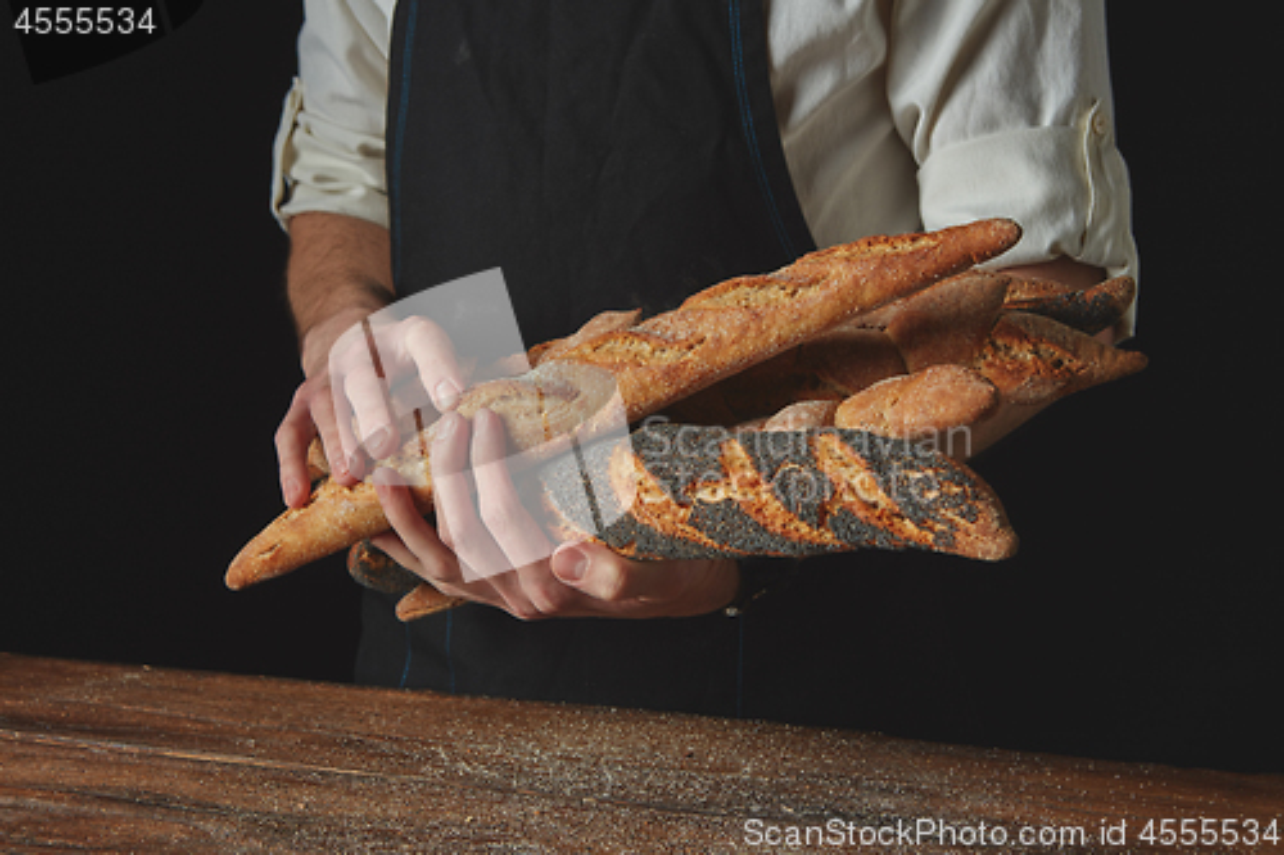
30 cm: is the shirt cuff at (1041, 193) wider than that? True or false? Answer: False
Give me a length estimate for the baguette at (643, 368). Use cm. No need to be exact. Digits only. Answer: 45
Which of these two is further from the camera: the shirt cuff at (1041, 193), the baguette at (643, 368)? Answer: shirt cuff
